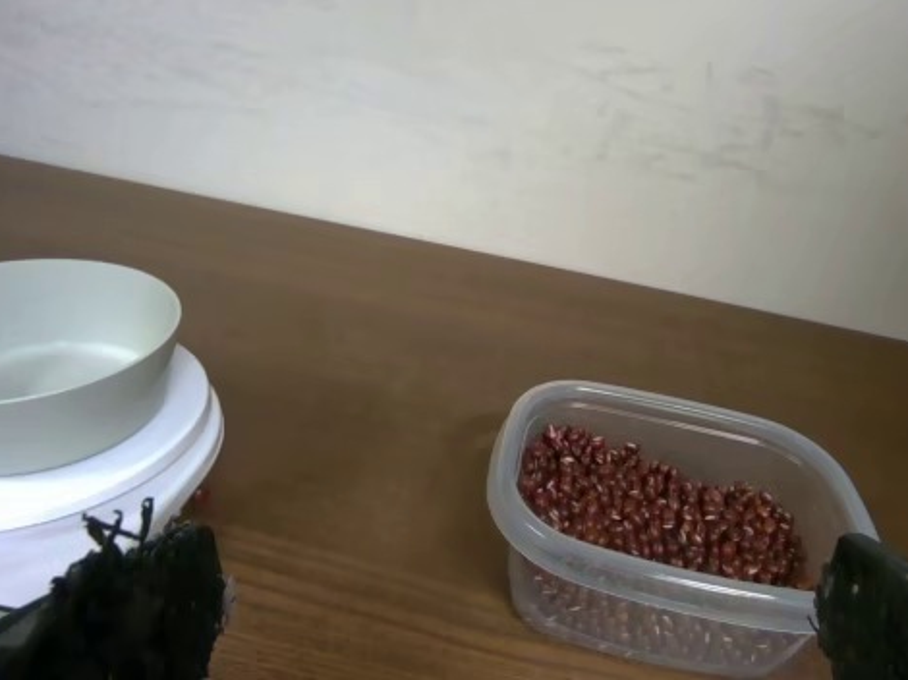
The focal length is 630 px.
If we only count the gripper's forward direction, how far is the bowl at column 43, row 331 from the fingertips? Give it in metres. I'd say 0.211 metres.
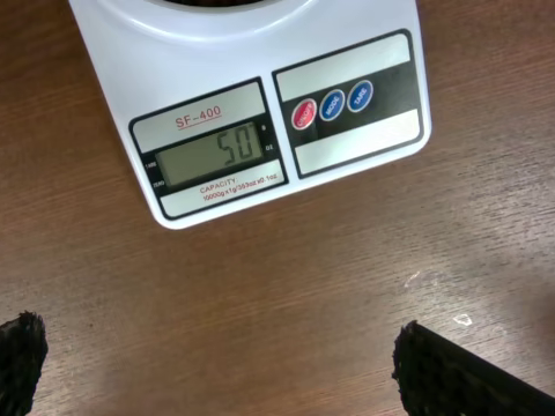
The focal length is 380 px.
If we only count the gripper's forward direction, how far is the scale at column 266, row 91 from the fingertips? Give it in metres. I'd say 0.117 metres.
